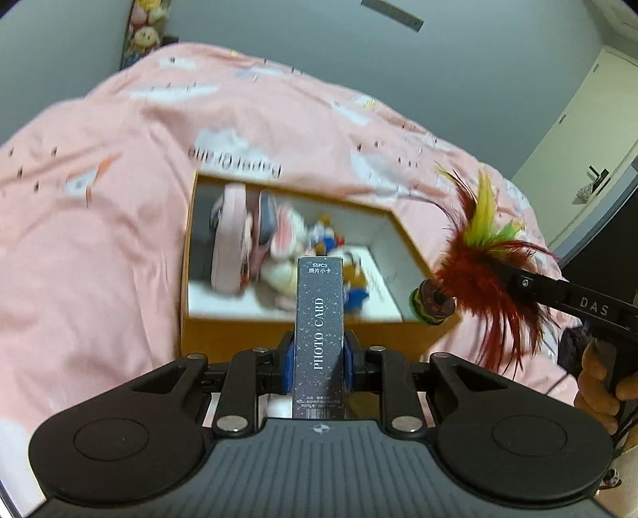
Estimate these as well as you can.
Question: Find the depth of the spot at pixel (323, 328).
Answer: About 5.2 in

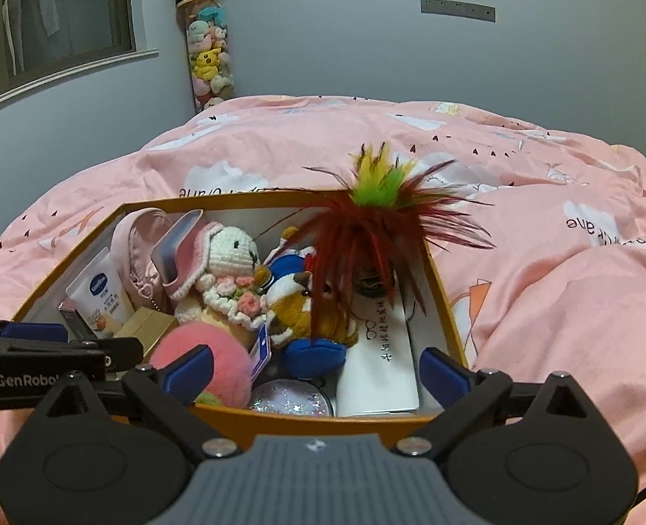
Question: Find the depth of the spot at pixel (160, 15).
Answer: About 49.8 in

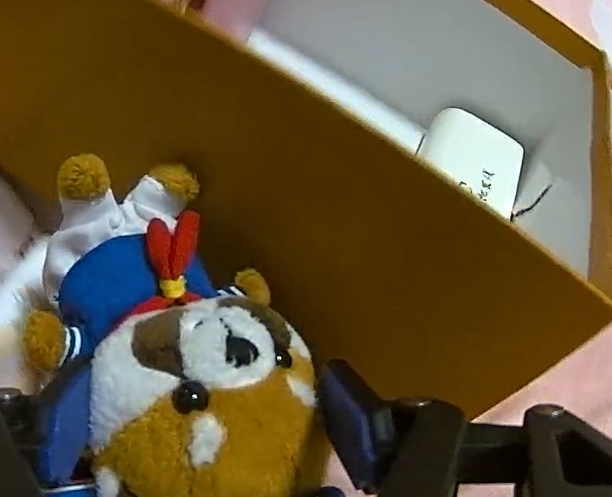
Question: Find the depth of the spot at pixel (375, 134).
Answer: About 6.2 in

